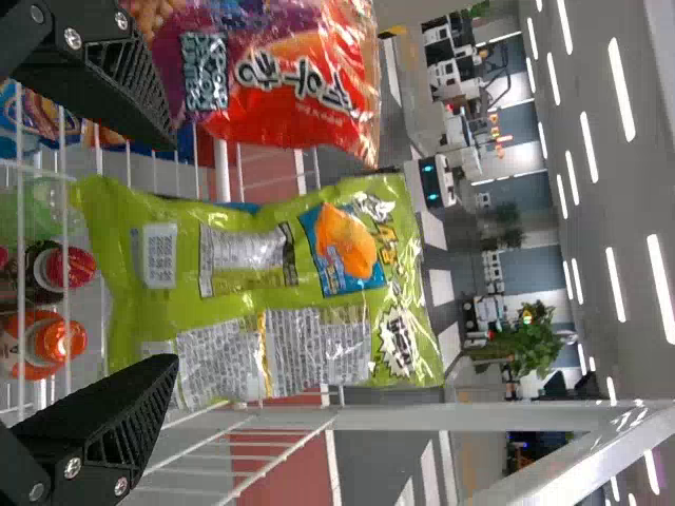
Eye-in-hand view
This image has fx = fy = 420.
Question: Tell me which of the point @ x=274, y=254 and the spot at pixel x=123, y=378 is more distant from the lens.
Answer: The point @ x=274, y=254 is further away.

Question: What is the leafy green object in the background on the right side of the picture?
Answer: A plant

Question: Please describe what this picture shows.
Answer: A sideways view shows a green snack bag between two black gripper fingers, with a red and purple bag, bottles and a white wire rack nearby, and a large room with ceiling lights in the background.

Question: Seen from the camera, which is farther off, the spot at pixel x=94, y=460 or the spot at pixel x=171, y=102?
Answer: the spot at pixel x=171, y=102

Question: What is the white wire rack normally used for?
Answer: Holding or displaying goods

